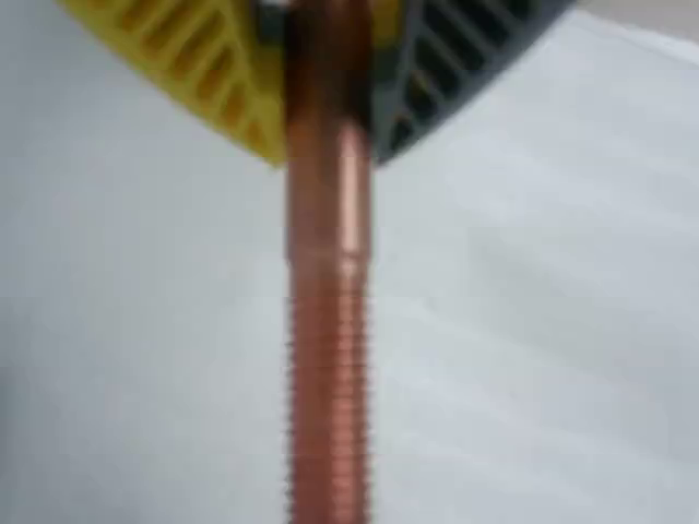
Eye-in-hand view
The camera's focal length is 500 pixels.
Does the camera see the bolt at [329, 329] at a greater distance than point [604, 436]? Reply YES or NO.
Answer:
NO
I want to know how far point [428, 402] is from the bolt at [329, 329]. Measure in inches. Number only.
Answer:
6.9
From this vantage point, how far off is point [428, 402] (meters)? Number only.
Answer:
0.255
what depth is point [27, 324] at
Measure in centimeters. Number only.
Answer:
24.9
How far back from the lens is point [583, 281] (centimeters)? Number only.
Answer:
23.8
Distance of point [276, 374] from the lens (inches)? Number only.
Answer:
10.0
